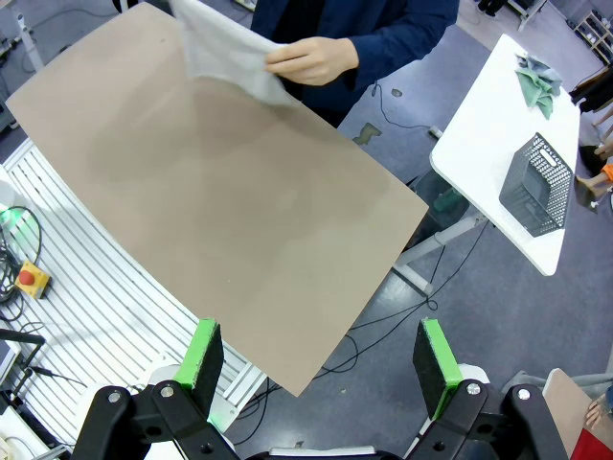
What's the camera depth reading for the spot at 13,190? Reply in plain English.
The spot at 13,190 appears at a camera distance of 77.0 centimeters.
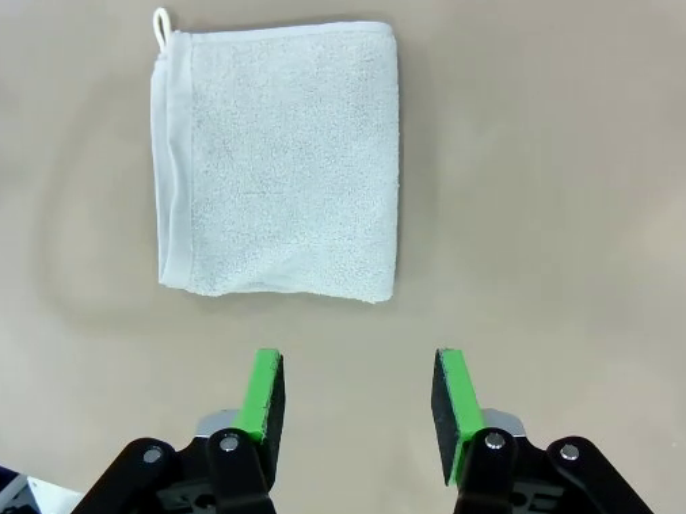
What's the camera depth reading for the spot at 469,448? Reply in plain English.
The spot at 469,448 appears at a camera distance of 9.9 centimeters.
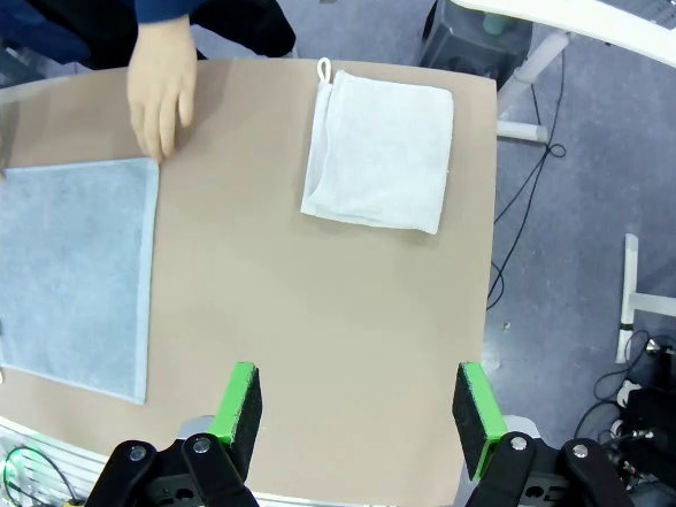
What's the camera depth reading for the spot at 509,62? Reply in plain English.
The spot at 509,62 appears at a camera distance of 102.6 centimeters.
